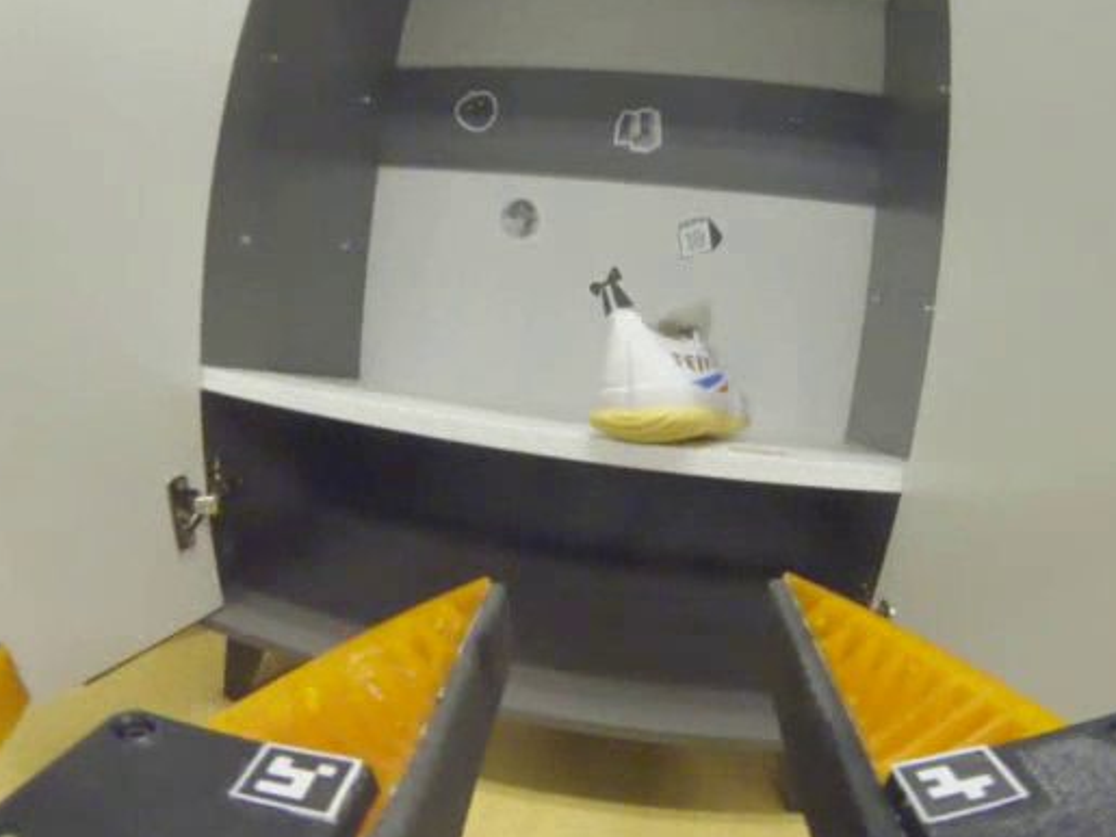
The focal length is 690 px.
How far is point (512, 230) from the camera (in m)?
0.66
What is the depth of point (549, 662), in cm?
47.2
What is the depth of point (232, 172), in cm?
42.9
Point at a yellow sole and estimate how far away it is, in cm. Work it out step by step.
Location: (685, 421)
Edges: (592, 425), (744, 425)
Apparent span = 744 - 592 = 152 px
Physical span ≈ 8.4 cm
Distance = focal length * physical span / apparent span = 690 * 8.4 / 152 = 38.1 cm
